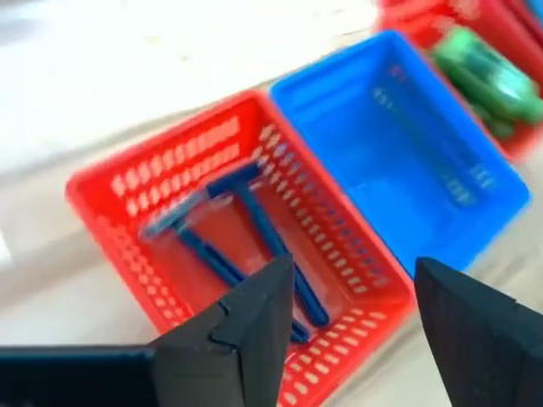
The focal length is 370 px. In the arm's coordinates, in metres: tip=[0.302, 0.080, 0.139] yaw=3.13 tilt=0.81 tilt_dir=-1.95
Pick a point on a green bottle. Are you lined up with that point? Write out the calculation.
Green bottle: pixel (493, 84)
Going straight down, the gripper lands at: (256, 318)
Gap right in the image ≈ 0.193 m
Gap up in the image ≈ 0.207 m
Image right, in the arm's axes = (cos(yaw), sin(yaw)) = (cos(3.13), sin(3.13)) = (-1.000, 0.012)
Image up, in the arm's axes = (-sin(yaw), cos(yaw)) = (-0.012, -1.000)
Move = gap right × image right + gap up × image up = 0.193 × (-1.000, 0.012) + 0.207 × (-0.012, -1.000) = (-0.195, -0.205) m
Target = tip + move = (0.302, 0.080) + (-0.195, -0.205) = (0.107, -0.125) m
Length of the move = √((-0.195)² + (-0.205)²) = 0.283 m
Lined up (within 0.02 m)? 0.283 ≥ 0.02, so no
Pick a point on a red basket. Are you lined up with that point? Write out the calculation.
Red basket: pixel (131, 187)
Going straight down, the gripper lands at: (256, 318)
Gap right in the image ≈ -0.084 m
Gap up in the image ≈ 0.066 m
Image right, in the arm's axes = (cos(yaw), sin(yaw)) = (cos(3.13), sin(3.13)) = (-1.000, 0.012)
Image up, in the arm's axes = (-sin(yaw), cos(yaw)) = (-0.012, -1.000)
Move = gap right × image right + gap up × image up = -0.084 × (-1.000, 0.012) + 0.066 × (-0.012, -1.000) = (0.083, -0.067) m
Target = tip + move = (0.302, 0.080) + (0.083, -0.067) = (0.385, 0.013) m
Length of the move = √(0.083² + (-0.067)²) = 0.107 m
Lined up (within 0.02 m)? 0.107 ≥ 0.02, so no
